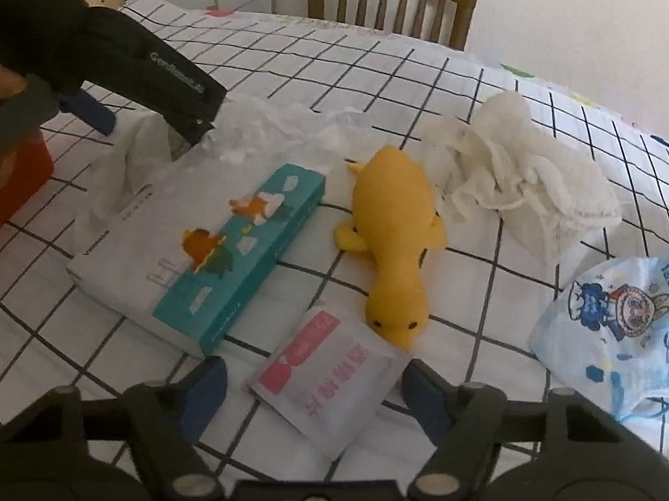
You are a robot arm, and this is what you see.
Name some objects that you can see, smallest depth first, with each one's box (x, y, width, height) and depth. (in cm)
white pink wipe packet: [247, 304, 165, 155], 15.4 cm
teal white box: [69, 164, 256, 192], 17.2 cm
yellow plush duck: [334, 147, 113, 204], 18.7 cm
white crumpled cloth: [422, 92, 199, 170], 19.9 cm

